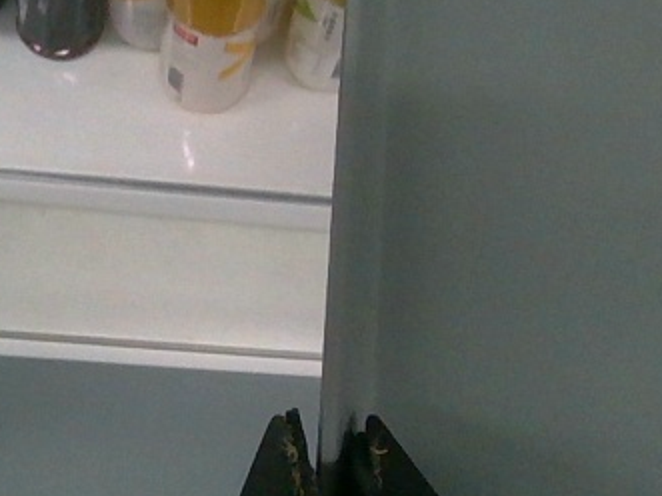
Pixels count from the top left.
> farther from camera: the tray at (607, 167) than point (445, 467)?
yes
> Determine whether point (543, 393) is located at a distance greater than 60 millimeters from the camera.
yes
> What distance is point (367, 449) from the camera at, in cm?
It's about 9 centimeters away.
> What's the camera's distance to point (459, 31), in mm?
Close to 126 millimeters.
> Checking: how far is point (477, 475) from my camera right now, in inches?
Around 4 inches.
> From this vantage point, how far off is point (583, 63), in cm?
It's about 13 centimeters away.
